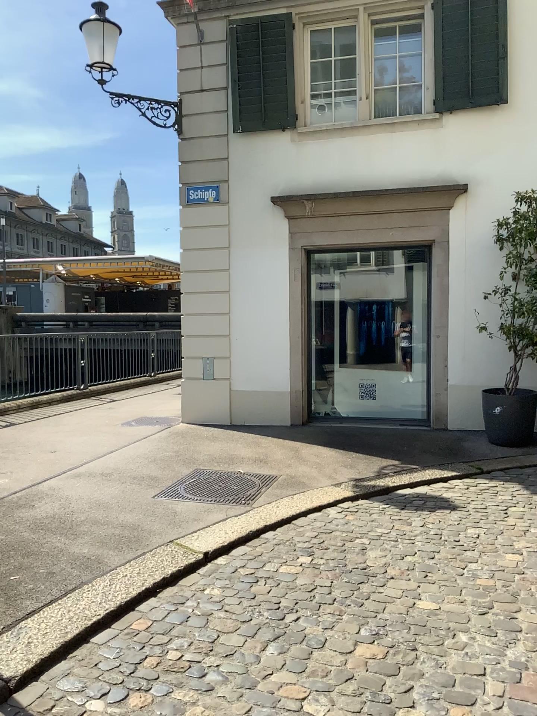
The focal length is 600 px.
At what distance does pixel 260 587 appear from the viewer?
322cm

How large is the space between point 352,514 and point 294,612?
1.47 meters

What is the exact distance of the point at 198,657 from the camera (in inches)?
102

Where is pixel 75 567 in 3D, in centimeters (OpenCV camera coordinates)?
(-109, 119, 336)

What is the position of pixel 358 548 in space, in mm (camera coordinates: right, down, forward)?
(546, 1187, 3689)

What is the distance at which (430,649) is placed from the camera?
2553 mm

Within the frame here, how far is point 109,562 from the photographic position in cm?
344

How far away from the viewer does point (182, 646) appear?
2.68 meters

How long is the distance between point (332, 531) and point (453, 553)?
83 cm

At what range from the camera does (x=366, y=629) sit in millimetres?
2736

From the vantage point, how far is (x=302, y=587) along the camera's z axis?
3.20 metres

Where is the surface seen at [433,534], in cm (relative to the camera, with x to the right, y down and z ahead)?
(105, 114, 383)

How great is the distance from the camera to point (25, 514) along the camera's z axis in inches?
160

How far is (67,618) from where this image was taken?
2912 mm
